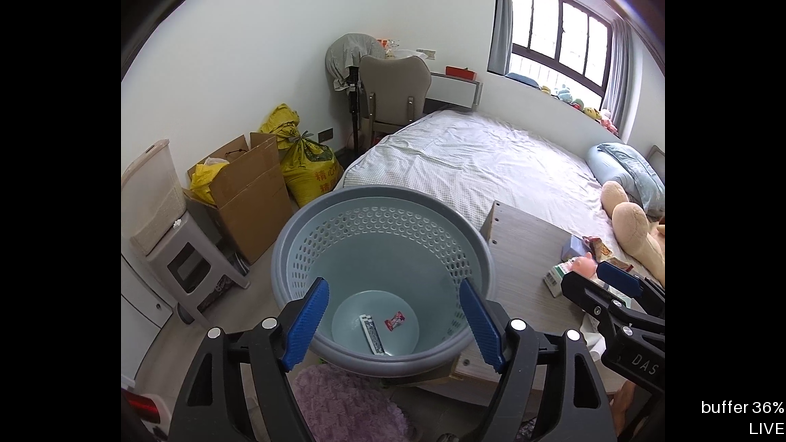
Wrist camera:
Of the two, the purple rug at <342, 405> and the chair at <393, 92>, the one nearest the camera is the purple rug.
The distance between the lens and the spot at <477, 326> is 8.5 centimetres.
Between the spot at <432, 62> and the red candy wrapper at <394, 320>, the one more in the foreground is the red candy wrapper at <394, 320>.
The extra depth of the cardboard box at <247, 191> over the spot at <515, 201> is 20.4 centimetres.
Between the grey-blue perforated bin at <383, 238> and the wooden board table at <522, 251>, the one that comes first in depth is the wooden board table.
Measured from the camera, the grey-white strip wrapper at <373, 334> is 38.6 centimetres away.
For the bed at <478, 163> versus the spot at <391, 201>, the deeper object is the bed at <478, 163>.
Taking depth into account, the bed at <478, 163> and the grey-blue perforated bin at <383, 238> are 51.3 centimetres apart.
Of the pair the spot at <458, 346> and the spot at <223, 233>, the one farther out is the spot at <223, 233>.
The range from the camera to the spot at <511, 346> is 6.2 centimetres.
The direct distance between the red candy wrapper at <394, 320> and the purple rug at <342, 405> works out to 21.4 centimetres.
